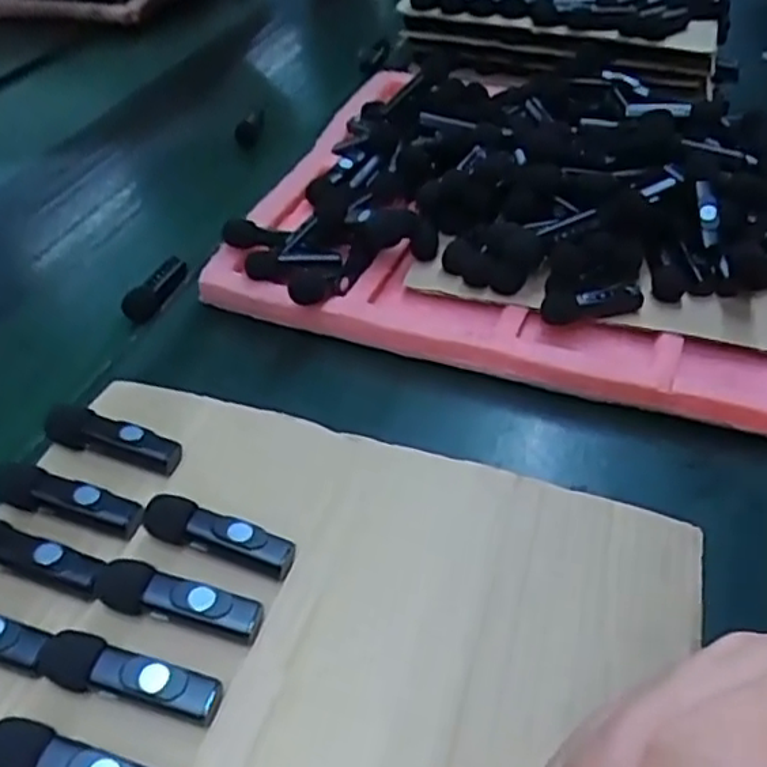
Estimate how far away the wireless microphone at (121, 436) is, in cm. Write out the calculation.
Opposite edges: (47, 417), (180, 461)
Real size parallel to the image plane ≈ 6.5 cm
Size in the image = sqrt((180 - 47)^2 + (461 - 417)^2) = 140 px
Focal length ≈ 780 px
Distance = focal length * real size / size in the image = 780 * 6.5 / 140 = 36.2 cm
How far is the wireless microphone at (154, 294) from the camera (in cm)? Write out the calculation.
Opposite edges: (181, 259), (127, 318)
Real size parallel to the image plane ≈ 5.6 cm
Size in the image = sqrt((181 - 127)^2 + (318 - 259)^2) = 80 px
Distance = focal length * real size / size in the image = 780 * 5.6 / 80 = 54.6 cm
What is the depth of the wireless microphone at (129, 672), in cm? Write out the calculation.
Opposite edges: (40, 652), (220, 699)
Real size parallel to the image plane ≈ 6.7 cm
Size in the image = sqrt((220 - 40)^2 + (699 - 652)^2) = 186 px
Distance = focal length * real size / size in the image = 780 * 6.7 / 186 = 28.1 cm
